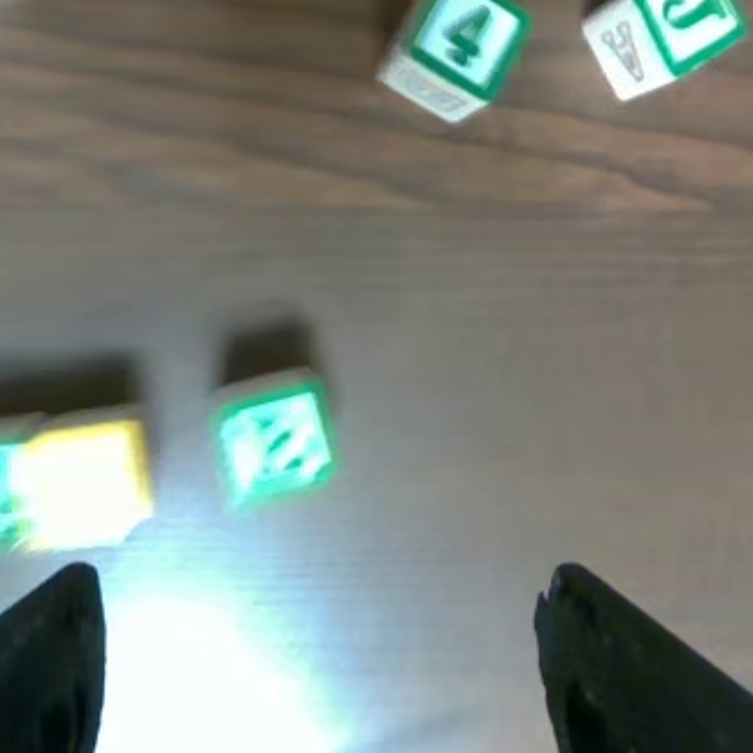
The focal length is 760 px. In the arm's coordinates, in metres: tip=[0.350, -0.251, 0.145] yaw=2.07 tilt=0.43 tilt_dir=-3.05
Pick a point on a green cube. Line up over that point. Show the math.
Green cube: at (275, 438)
Going straight down, the gripper lands at: (235, 432)
Gap right in the picture ≈ 0.011 m
Gap up in the picture ≈ -0.001 m
Picture right, in the arm's axes = (cos(yaw), sin(yaw)) = (cos(2.07), sin(2.07)) = (-0.479, 0.878)
Picture up, in the arm's axes = (-sin(yaw), cos(yaw)) = (-0.878, -0.479)
Move = gap right · picture right + gap up · picture up = 0.011 · (-0.479, 0.878) + (-0.001) · (-0.878, -0.479) = (-0.004, 0.010) m
Goal = tip + move = (0.350, -0.251) + (-0.004, 0.010) = (0.346, -0.241) m
Length of the move = √((-0.004)² + 0.010²) = 0.011 m
Already lined up (within 0.02 m)? 0.011 < 0.02, so yes
